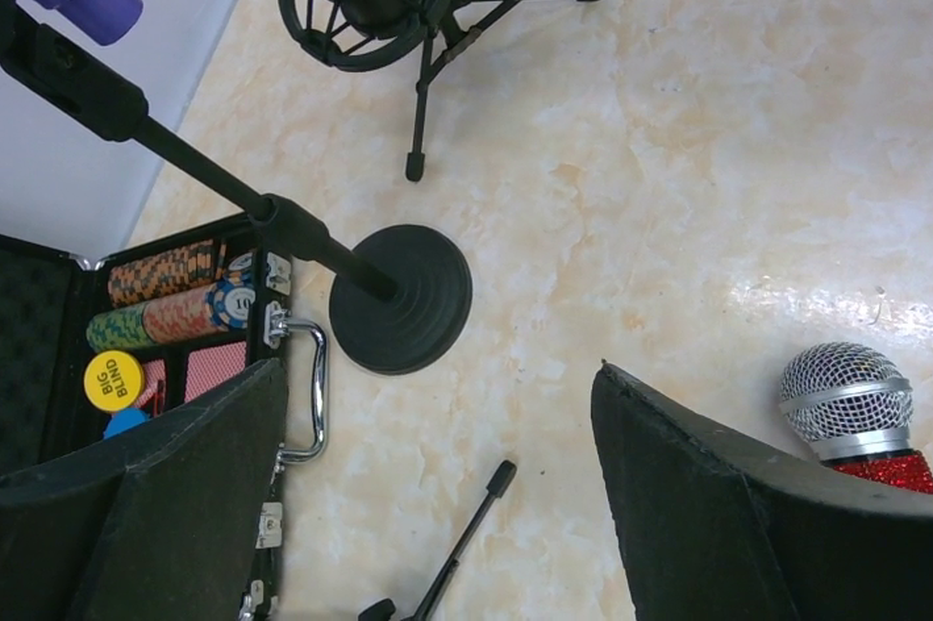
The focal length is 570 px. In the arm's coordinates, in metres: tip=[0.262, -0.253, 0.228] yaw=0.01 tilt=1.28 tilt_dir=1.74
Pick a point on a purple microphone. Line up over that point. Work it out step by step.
Purple microphone: pixel (100, 23)
Spot straight below the gripper: (601, 457)
Error right in the picture: about -0.116 m
Error up in the picture: about 0.138 m
Picture right, in the arm's axes = (cos(yaw), sin(yaw)) = (cos(0.01), sin(0.01)) = (1.000, 0.010)
Picture up, in the arm's axes = (-sin(yaw), cos(yaw)) = (-0.010, 1.000)
Move = error right * picture right + error up * picture up = -0.116 * (1.000, 0.010) + 0.138 * (-0.010, 1.000) = (-0.117, 0.137) m
Goal = tip + move = (0.262, -0.253) + (-0.117, 0.137) = (0.145, -0.116) m
Distance to move = sqrt((-0.117)^2 + 0.137^2) = 0.180 m
Lined up before the move (within 0.02 m)? 0.180 >= 0.02, so no
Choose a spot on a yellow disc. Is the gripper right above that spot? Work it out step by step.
Yellow disc: pixel (115, 374)
Spot straight below the gripper: (601, 457)
Error right in the picture: about -0.378 m
Error up in the picture: about 0.081 m
Picture right, in the arm's axes = (cos(yaw), sin(yaw)) = (cos(0.01), sin(0.01)) = (1.000, 0.010)
Picture up, in the arm's axes = (-sin(yaw), cos(yaw)) = (-0.010, 1.000)
Move = error right * picture right + error up * picture up = -0.378 * (1.000, 0.010) + 0.081 * (-0.010, 1.000) = (-0.379, 0.077) m
Goal = tip + move = (0.262, -0.253) + (-0.379, 0.077) = (-0.117, -0.176) m
Distance to move = sqrt((-0.379)^2 + 0.077^2) = 0.387 m
Lined up (within 0.02 m)? 0.387 >= 0.02, so no
